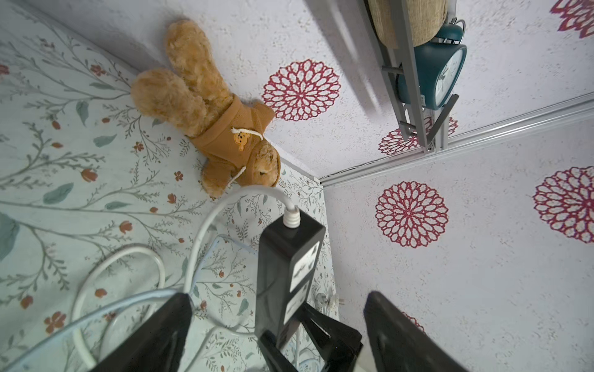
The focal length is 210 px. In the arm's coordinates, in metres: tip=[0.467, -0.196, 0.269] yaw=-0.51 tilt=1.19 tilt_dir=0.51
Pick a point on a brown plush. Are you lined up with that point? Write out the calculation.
Brown plush: at (192, 101)
Going straight down, the gripper lands at: (100, 296)
Gap right in the image ≈ 0.013 m
Gap up in the image ≈ 0.235 m
Image right, in the arm's axes = (cos(yaw), sin(yaw)) = (cos(-0.51), sin(-0.51)) = (0.873, -0.488)
Image up, in the arm's axes = (-sin(yaw), cos(yaw)) = (0.488, 0.873)
Move = gap right × image right + gap up × image up = 0.013 × (0.873, -0.488) + 0.235 × (0.488, 0.873) = (0.126, 0.199) m
New position = tip + move = (0.467, -0.196) + (0.126, 0.199) = (0.593, 0.003) m
Distance to move = √(0.126² + 0.199²) = 0.236 m
Lined up (within 0.02 m)? 0.236 ≥ 0.02, so no
